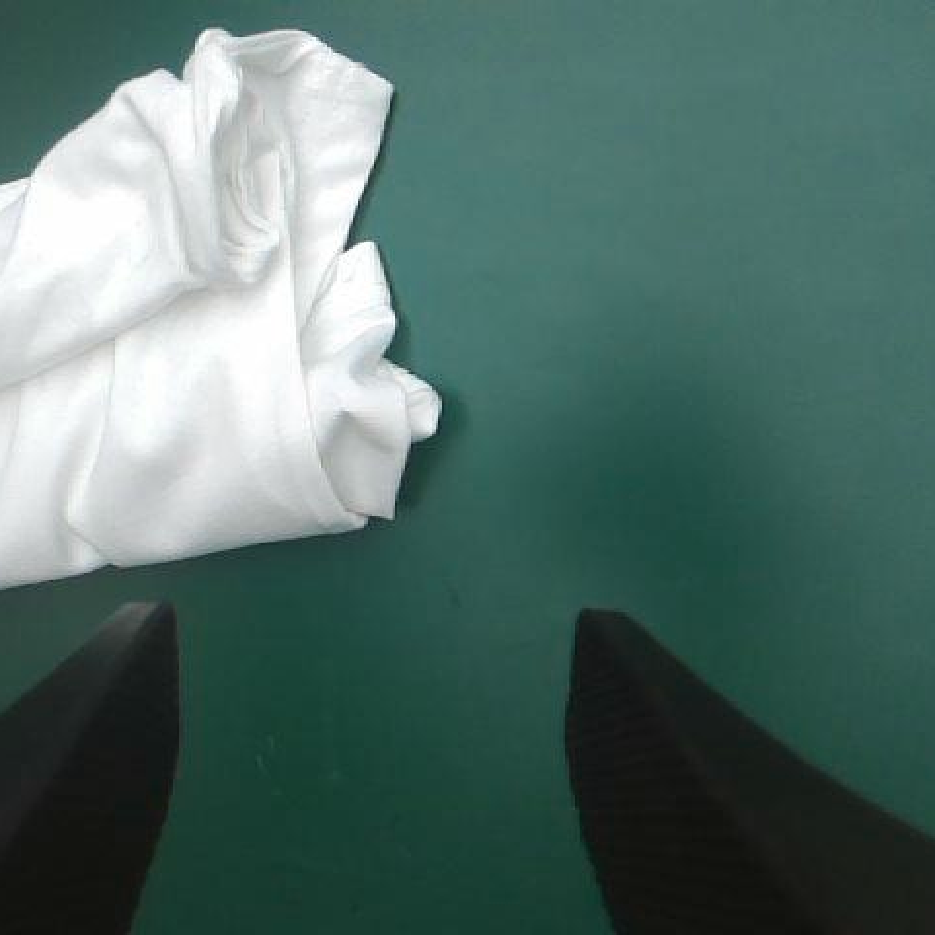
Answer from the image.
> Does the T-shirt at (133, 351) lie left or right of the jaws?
left
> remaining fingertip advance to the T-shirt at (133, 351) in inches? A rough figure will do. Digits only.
6
